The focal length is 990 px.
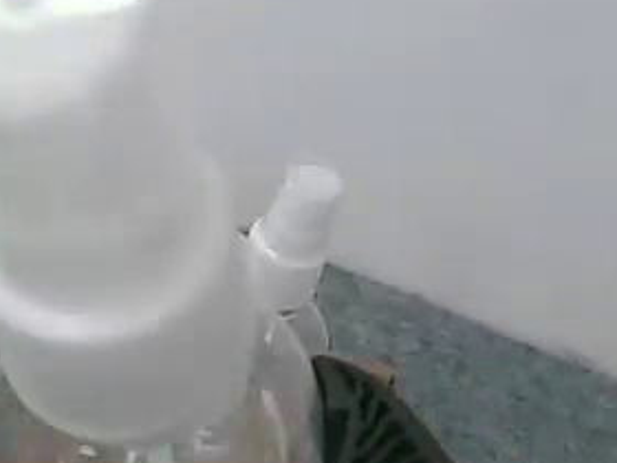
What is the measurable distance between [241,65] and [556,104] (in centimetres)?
13.6

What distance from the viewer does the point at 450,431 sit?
41.5 cm

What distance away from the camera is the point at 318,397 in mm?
113

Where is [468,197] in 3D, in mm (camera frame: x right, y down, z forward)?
(69, -15, 446)

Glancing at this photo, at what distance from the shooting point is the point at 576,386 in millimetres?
455

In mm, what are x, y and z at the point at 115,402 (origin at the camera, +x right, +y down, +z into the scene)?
(-19, 17, 100)

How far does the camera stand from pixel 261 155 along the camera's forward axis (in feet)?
1.54

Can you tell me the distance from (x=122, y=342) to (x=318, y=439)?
0.083ft

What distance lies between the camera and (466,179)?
1.451 feet

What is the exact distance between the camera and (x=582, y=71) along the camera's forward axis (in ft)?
1.32

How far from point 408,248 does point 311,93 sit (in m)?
0.09

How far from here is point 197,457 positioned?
0.10 metres

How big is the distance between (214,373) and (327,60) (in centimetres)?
34.3

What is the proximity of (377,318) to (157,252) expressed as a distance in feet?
1.21

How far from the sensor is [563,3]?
390 mm

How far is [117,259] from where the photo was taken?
0.10 meters

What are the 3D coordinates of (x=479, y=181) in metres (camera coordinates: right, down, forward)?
(0.073, -0.022, 0.441)
